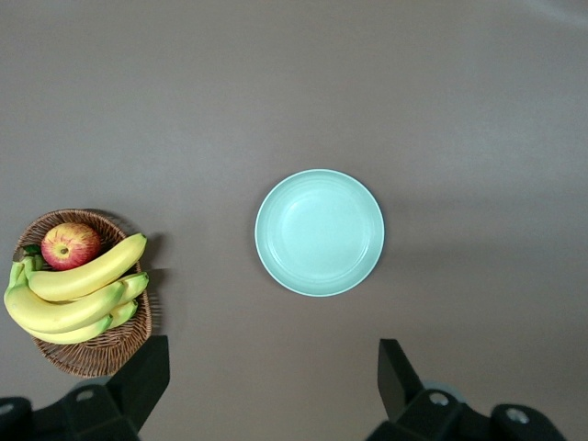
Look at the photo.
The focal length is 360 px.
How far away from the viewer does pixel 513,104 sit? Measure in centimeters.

Around 54.3 centimeters.

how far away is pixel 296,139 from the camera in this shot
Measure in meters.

I'd say 0.556 meters.

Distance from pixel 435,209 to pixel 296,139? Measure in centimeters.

Roughly 24.7 centimeters.

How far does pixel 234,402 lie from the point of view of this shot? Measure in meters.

It's roughly 0.610 meters from the lens.

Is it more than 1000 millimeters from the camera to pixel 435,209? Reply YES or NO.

NO

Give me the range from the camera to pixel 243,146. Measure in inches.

Estimated at 22.0 inches.

